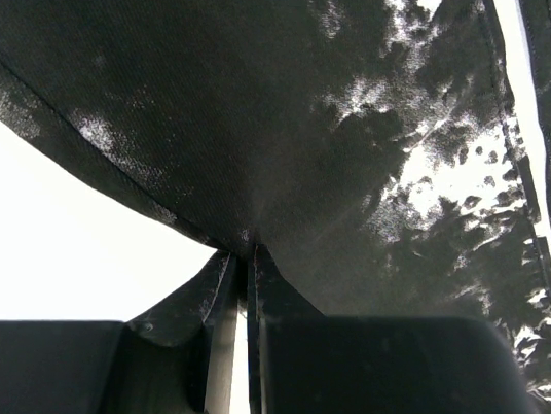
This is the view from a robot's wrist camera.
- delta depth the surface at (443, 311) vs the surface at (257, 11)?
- 14.0 cm
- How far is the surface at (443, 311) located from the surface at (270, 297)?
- 21.4 cm
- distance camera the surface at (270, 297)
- 9.4 cm
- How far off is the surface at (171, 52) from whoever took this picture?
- 12.9 cm
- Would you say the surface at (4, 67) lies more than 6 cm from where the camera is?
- yes
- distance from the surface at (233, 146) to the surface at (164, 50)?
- 4.3 cm
